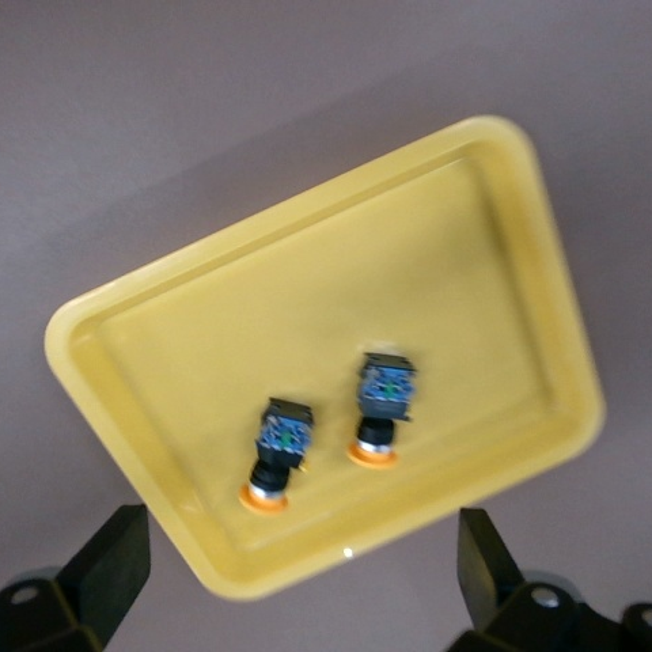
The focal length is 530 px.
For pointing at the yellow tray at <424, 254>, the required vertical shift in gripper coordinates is up.
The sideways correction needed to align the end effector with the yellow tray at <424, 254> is 7 cm right.
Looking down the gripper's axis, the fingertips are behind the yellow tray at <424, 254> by 22 cm.
